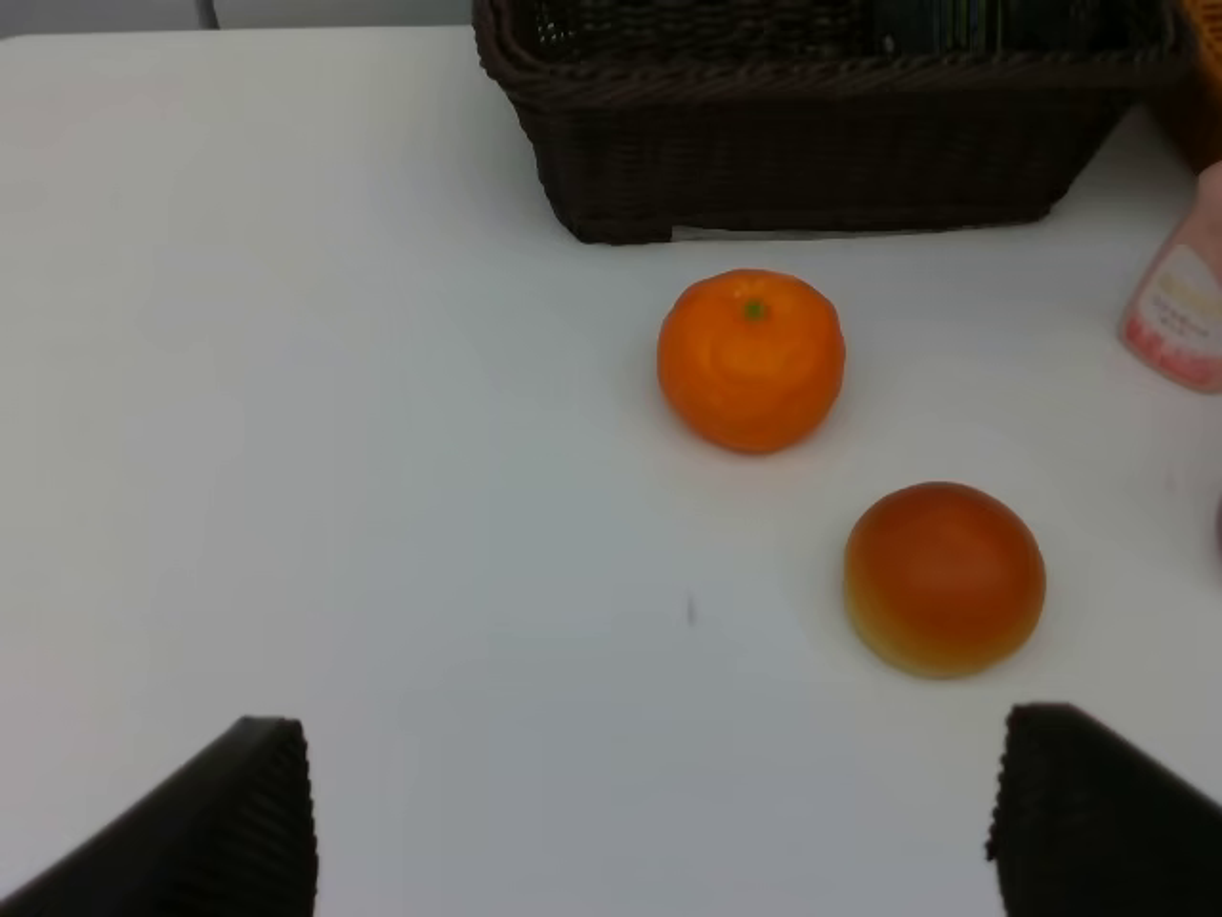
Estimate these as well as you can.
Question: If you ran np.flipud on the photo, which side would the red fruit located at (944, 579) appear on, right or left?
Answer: right

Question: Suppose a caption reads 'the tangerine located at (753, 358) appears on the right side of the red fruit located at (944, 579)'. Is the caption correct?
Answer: no

